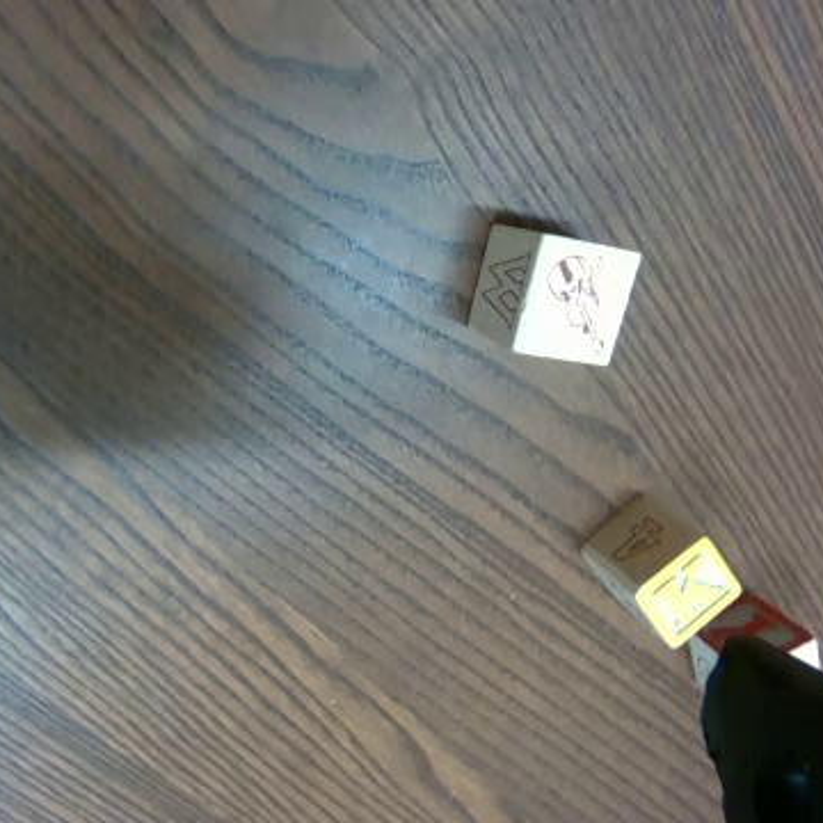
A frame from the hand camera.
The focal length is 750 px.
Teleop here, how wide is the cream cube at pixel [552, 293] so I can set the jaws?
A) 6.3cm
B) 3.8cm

B) 3.8cm

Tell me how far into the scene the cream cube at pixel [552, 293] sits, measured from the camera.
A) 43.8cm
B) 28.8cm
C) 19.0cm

C) 19.0cm

